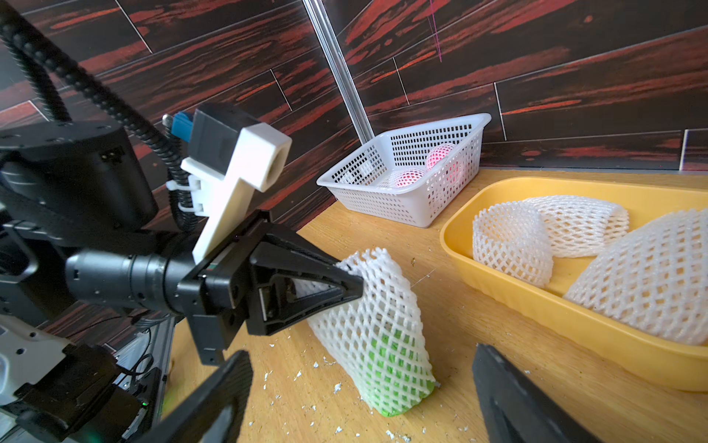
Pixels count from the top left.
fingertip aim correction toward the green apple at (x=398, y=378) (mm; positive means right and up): 32, -113
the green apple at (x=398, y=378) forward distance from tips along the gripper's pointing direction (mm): 66
